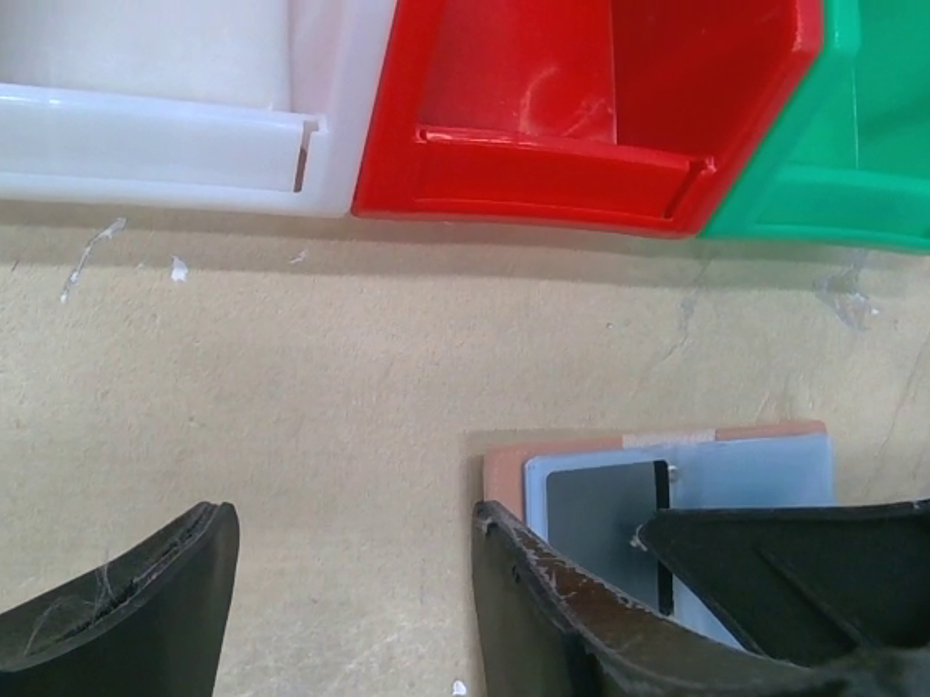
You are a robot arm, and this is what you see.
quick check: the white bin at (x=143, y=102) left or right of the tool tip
left

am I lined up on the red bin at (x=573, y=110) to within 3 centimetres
No

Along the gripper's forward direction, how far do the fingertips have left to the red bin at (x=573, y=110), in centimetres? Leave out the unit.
16.6

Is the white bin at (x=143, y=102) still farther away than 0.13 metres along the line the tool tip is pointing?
No

